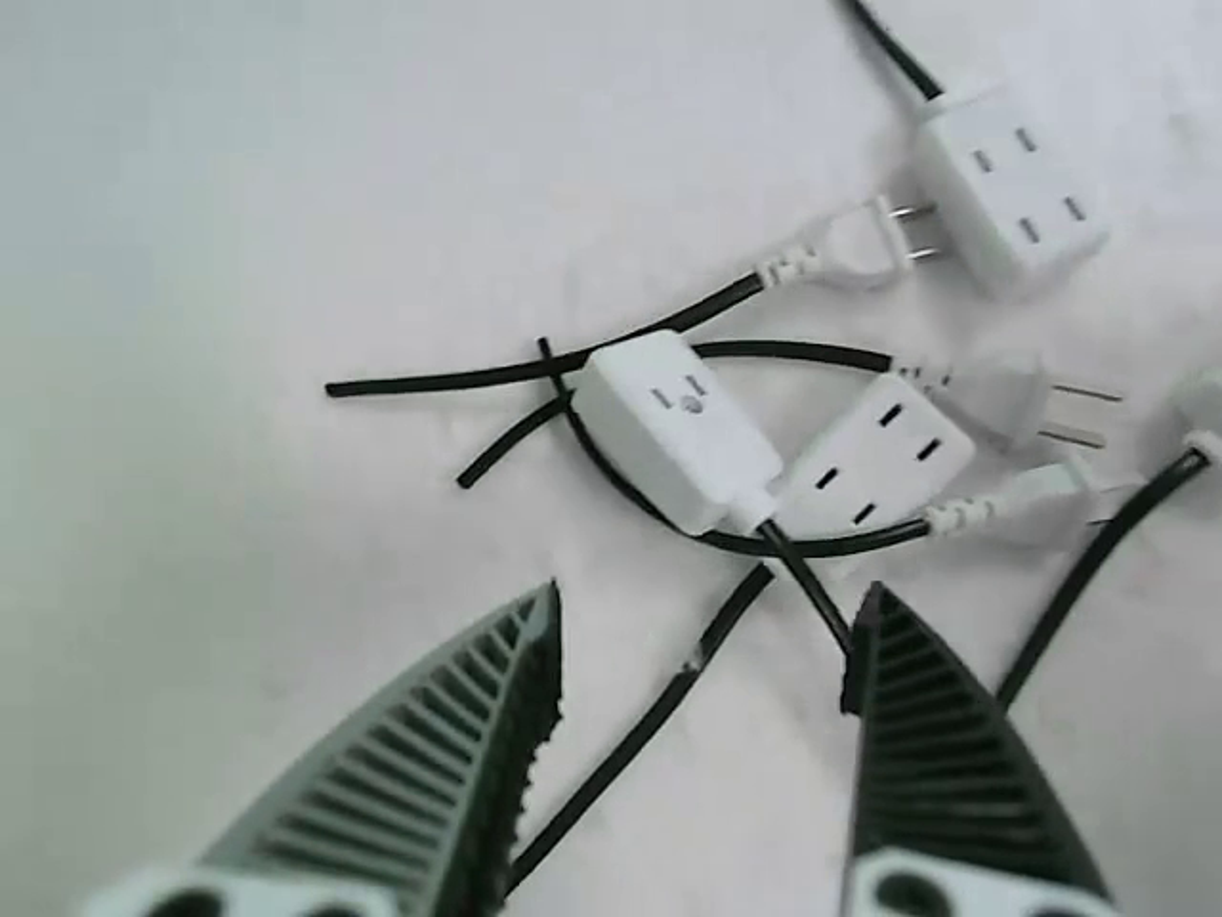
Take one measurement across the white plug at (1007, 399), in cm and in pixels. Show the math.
Real span ≈ 2.5 cm
Edge pixels: (1007, 354), (1009, 449)
Span in pixels = √((1009 - 1007)² + (449 - 354)²) = 95 px
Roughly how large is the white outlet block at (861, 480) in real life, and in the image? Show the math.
Real span ≈ 4.6 cm
Edge pixels: (804, 538), (935, 407)
Span in pixels = √((935 - 804)² + (538 - 407)²) = 185 px
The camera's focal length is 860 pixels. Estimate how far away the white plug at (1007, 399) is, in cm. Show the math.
Depth = focal length · real span / span in pixels = 860 · 2.5 / 95 = 22.6 cm
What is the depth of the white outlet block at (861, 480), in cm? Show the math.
Depth = focal length · real span / span in pixels = 860 · 4.6 / 185 = 21.4 cm
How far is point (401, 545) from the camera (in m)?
0.24
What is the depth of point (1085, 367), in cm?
22.5
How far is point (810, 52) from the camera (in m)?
0.25
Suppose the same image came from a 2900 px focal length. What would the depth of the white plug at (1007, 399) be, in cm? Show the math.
Depth = focal length · real span / span in pixels = 2900 · 2.5 / 95 = 76.3 cm
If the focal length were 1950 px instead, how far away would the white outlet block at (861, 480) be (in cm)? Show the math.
Depth = focal length · real span / span in pixels = 1950 · 4.6 / 185 = 48.5 cm
